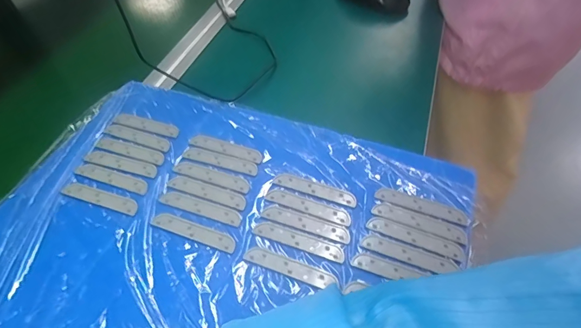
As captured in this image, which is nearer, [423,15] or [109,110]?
[109,110]

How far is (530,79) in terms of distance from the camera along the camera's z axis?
0.570 metres

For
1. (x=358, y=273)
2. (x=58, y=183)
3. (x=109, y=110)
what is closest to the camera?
(x=358, y=273)

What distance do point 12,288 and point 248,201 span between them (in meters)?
0.195

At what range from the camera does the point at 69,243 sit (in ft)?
1.116

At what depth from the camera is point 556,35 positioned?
0.513 metres

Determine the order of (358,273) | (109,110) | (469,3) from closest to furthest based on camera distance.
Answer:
1. (358,273)
2. (109,110)
3. (469,3)

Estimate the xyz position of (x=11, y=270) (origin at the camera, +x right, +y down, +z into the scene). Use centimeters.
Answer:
(-22.4, 8.5, 32.4)

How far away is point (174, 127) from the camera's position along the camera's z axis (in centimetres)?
42.9

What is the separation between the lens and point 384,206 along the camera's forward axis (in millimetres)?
354

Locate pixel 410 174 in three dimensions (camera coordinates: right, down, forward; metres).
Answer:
(0.112, 0.010, 0.379)

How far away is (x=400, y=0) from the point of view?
0.589 metres

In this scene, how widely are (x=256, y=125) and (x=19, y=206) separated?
23.0 cm

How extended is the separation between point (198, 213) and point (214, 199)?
20 millimetres

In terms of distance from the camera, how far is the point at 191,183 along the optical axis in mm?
378

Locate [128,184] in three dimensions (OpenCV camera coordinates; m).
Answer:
(-0.152, 0.019, 0.379)

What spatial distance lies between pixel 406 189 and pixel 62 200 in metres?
0.313

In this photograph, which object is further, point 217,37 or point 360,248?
point 217,37

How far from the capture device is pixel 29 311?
304 millimetres

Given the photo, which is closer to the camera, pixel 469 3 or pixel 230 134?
pixel 230 134

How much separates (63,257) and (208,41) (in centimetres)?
33.1

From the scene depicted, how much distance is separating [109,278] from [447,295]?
0.252 m

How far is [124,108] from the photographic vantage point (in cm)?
45.0
